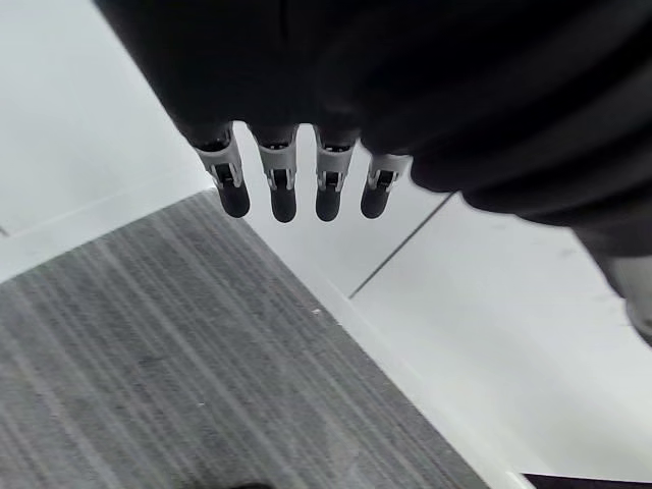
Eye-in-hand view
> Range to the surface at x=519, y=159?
6.3 cm
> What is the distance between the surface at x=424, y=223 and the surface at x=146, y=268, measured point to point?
56.6 cm
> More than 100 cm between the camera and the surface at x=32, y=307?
Nope
